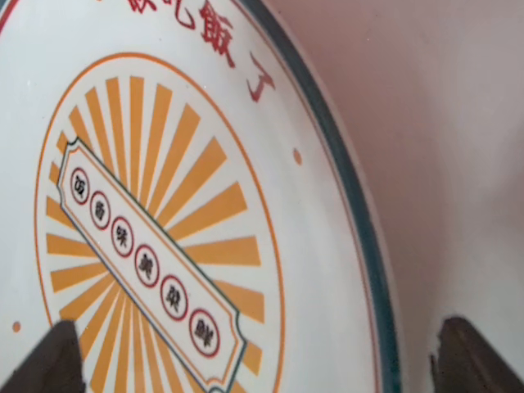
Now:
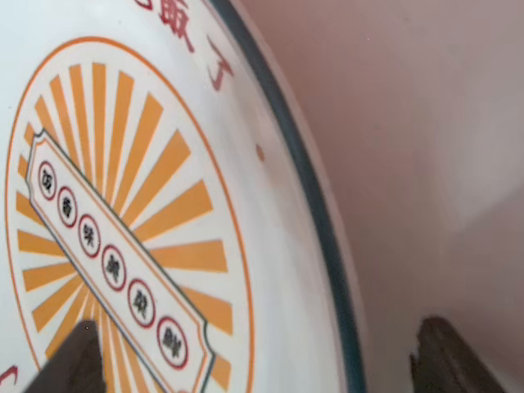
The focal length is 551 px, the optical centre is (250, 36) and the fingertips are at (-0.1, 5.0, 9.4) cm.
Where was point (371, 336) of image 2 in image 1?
[403, 320]
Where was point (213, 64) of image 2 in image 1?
[254, 78]
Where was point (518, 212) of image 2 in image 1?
out of view
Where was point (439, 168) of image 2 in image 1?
[459, 171]
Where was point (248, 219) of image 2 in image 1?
[282, 217]
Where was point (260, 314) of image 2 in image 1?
[292, 303]
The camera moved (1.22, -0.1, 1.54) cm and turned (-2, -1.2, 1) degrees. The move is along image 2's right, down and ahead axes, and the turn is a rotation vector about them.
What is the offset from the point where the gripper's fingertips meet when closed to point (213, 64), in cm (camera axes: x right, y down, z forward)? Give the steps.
Match in image 1: (254, 78)
Lens distortion: small
Corrected for the turn = (254, 78) rotated by (2, 1.2, -1) degrees = (266, 59)
Disparity in x = 266 - 213 = 53 px
Pixels from centre = 266 - 250 = 16 px
Depth = (focal length * move right - pixels from centre * move ahead) / disparity = (551 * 1.22 - 16 * 1.54) / 53 = (672.22 - 24.64) / 53 = 647.58 / 53 = 12.2 cm
Right of the camera = (x - centre x) * depth / focal length = (213 - 250) * 12.2 / 551 = -0.8 cm
Down from the camera = (y - centre y) * depth / focal length = (64 - 36) * 12.2 / 551 = 0.6 cm
Offset = (right, down, depth) - fingertips = (-0.8, 0.6, 12.2) - (-0.1, 5.0, 9.4) = (-0.7, -4.4, 2.8) cm
Would closing now pinch that exact spot? no
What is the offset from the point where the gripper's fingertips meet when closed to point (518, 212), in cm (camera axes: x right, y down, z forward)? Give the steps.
Match in image 1: out of view, so can't triangulate
Depth by eye: about 9.1 cm
Right of the camera: about 4.5 cm
Down from the camera: about 2.7 cm
Offset = (right, down, depth) - fingertips = (4.5, 2.7, 9.1) - (-0.1, 5.0, 9.4) = (4.6, -2.3, -0.3) cm
Would closing now pinch that exact spot? no
